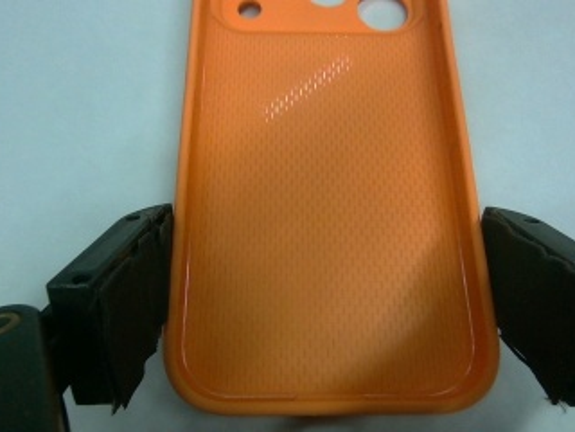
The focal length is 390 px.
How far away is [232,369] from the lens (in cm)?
8.6

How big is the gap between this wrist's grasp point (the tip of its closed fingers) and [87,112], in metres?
0.084

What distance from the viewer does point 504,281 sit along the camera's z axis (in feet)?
0.265

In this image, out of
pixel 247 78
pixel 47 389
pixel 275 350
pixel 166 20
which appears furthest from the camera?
pixel 166 20

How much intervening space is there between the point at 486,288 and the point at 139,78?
117mm

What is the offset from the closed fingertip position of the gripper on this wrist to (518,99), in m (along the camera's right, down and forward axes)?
(0.060, -0.043, 0.003)

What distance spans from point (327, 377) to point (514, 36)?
0.119 meters

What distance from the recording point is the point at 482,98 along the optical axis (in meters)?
0.118

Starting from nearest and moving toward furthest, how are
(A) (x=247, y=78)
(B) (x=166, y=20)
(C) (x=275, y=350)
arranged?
(C) (x=275, y=350) < (A) (x=247, y=78) < (B) (x=166, y=20)

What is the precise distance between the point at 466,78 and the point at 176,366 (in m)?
0.115

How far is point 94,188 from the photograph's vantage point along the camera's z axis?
11.4cm

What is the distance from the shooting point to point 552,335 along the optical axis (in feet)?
0.219

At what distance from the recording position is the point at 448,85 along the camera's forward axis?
10.1 cm

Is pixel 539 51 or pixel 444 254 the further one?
pixel 539 51

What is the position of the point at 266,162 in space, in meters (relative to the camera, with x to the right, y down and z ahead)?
(-0.005, -0.013, 0.099)

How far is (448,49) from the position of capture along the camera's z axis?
4.08 inches

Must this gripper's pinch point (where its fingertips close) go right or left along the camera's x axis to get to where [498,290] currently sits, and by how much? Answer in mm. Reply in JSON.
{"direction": "right", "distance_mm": 35}

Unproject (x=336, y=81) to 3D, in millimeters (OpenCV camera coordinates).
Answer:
(13, -36, 106)

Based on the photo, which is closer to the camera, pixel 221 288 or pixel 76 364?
pixel 76 364

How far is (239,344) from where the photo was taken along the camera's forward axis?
0.087 m

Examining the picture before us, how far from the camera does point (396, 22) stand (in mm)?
115

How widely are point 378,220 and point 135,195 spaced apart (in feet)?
0.226

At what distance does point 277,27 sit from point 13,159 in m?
0.089

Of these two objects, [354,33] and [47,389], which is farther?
[354,33]

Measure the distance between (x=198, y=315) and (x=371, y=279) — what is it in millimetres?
40

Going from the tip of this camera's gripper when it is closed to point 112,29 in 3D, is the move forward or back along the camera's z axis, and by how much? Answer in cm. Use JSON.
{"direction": "forward", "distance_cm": 1.9}

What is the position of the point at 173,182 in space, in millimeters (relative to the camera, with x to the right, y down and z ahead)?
(-32, -9, 111)
